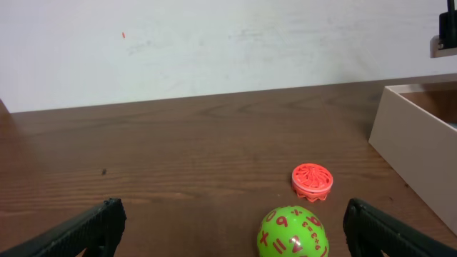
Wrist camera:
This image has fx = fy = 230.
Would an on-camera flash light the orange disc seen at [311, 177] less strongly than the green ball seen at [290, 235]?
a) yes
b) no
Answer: a
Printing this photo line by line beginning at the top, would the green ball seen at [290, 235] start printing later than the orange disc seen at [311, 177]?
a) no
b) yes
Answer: b
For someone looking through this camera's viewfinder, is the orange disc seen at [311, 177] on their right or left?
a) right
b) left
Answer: a
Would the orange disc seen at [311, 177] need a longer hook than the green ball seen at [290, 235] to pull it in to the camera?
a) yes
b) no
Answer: a
